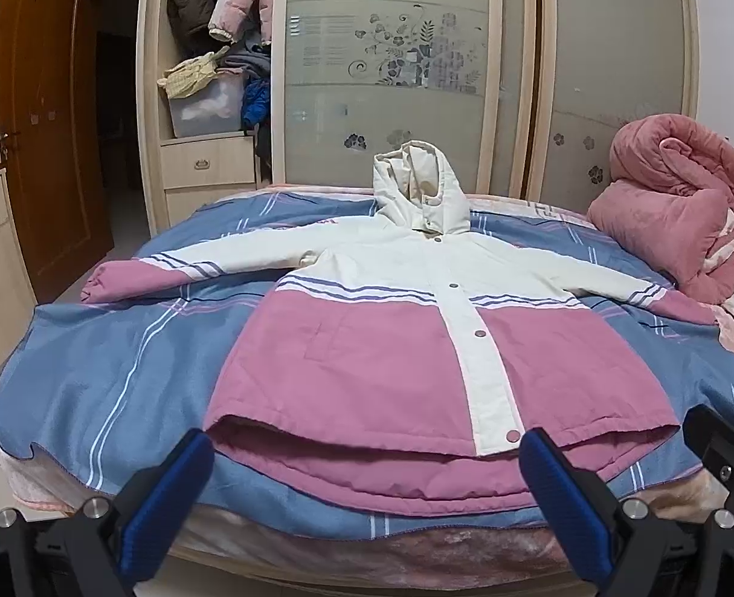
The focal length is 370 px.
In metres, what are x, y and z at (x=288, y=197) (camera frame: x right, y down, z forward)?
(-0.227, -0.296, 1.050)

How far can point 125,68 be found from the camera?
1943 millimetres

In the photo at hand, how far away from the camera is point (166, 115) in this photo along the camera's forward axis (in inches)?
51.70

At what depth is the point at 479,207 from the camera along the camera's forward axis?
1165 millimetres

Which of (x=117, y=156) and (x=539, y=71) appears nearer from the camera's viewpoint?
(x=539, y=71)

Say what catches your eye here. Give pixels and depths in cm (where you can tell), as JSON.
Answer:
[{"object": "blue striped blanket", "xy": [122, 375], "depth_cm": 35.4}, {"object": "rolled pink quilt", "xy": [684, 224]}, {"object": "wardrobe", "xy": [394, 73], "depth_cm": 119.1}, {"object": "hooded jacket", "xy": [364, 363], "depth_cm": 38.9}]

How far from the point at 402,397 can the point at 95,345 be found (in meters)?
0.40

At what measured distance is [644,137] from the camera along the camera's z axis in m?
0.84

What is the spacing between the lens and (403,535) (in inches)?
10.48

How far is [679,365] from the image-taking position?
0.42 m

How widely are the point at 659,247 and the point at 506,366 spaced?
80.5cm

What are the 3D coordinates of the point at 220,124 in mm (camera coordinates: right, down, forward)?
(-593, -721, 1332)

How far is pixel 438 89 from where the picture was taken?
121.3 cm

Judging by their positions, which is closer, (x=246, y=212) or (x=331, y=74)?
(x=246, y=212)

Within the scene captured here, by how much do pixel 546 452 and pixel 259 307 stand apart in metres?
0.42

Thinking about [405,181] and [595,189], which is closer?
[405,181]

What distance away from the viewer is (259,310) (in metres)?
0.46

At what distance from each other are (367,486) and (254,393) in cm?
13.3
